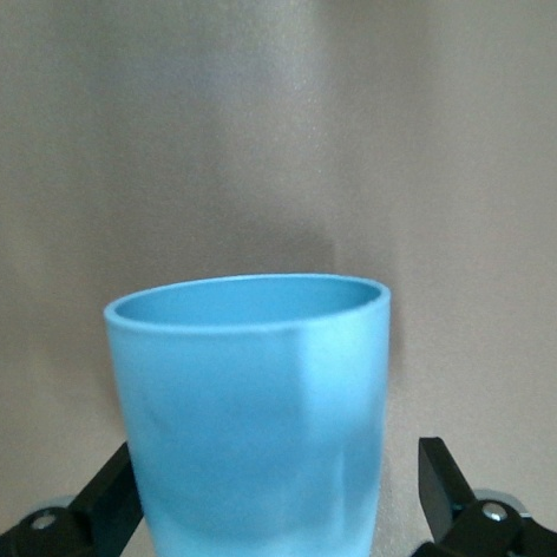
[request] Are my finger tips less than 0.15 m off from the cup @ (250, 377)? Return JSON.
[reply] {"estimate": true}
